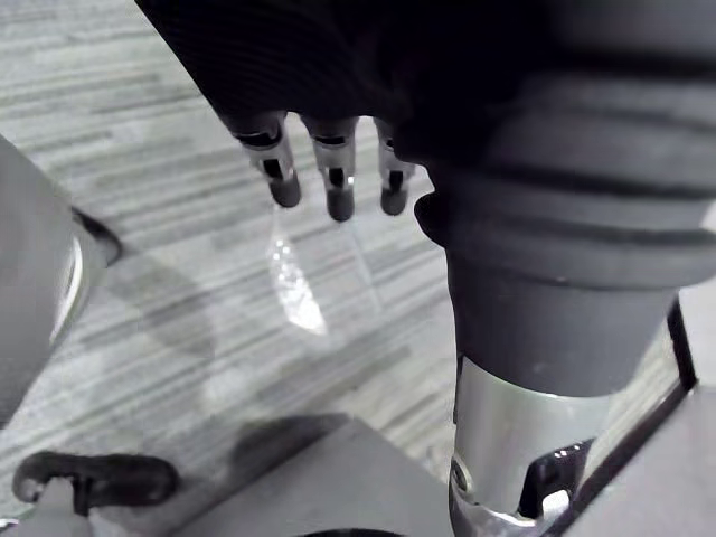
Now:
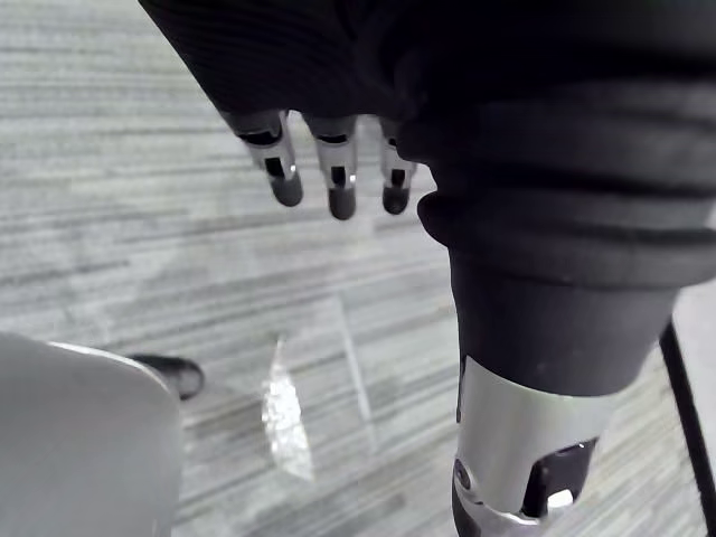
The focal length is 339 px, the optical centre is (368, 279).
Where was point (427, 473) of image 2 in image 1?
[428, 328]
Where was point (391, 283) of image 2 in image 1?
hidden
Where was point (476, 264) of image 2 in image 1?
on the gripper
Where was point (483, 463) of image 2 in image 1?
on the gripper
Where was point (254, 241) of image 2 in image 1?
hidden
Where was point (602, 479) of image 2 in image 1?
hidden
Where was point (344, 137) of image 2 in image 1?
on the gripper
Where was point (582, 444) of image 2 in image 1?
on the gripper
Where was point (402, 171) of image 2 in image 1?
on the gripper
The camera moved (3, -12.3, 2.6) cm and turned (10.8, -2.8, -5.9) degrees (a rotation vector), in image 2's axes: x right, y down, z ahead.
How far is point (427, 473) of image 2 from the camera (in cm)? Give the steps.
Match in image 1: (428, 328)
Lens distortion: small
Without the rotation = (428, 328) rotated by (-10.8, 2.8, 5.9) degrees = (440, 404)
Parallax in y = 404 - 473 = -69 px
Pixels from centre = 404 - 279 = 125 px
Depth = (focal length · move down - pixels from centre · move ahead) / parallax = (339 · (-12.3) - 125 · 2.6) / (-69) = (-4169.7 - 325) / (-69) = -4494.7 / (-69) = 65.1 cm
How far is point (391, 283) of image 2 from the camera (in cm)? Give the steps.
Match in image 1: hidden, so can't triangulate
Depth ≈ 69.6 cm
